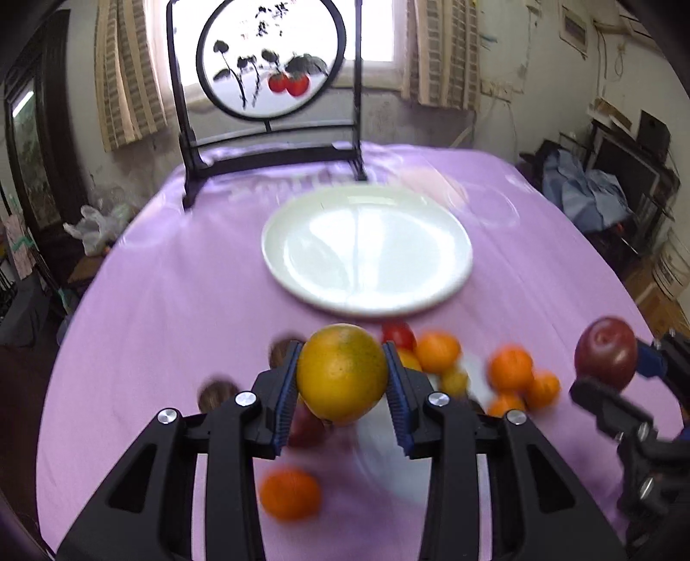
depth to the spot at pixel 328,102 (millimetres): 904
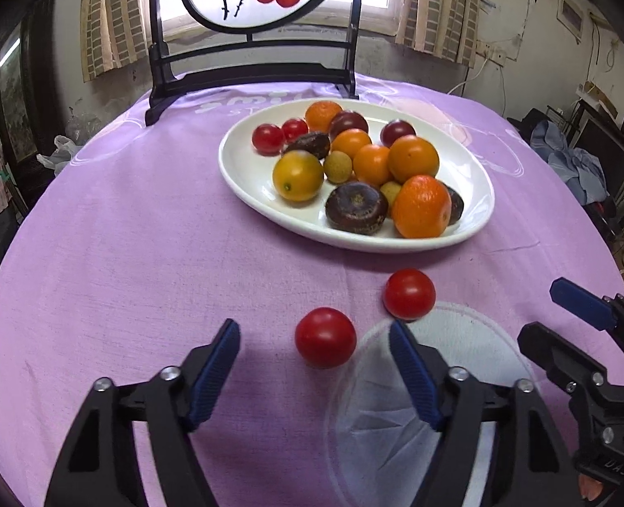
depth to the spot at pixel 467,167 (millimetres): 220
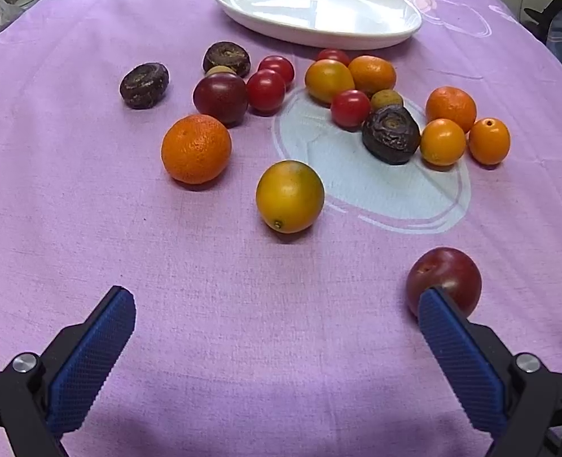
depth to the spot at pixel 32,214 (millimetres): 184
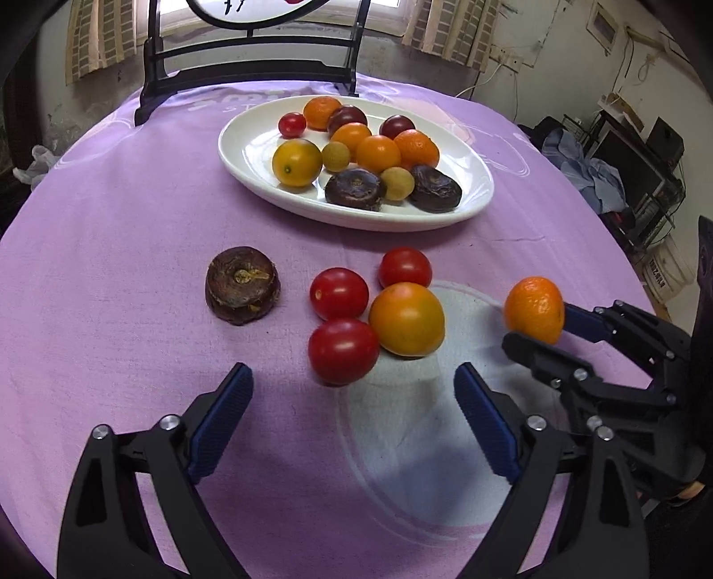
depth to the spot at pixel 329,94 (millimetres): 359
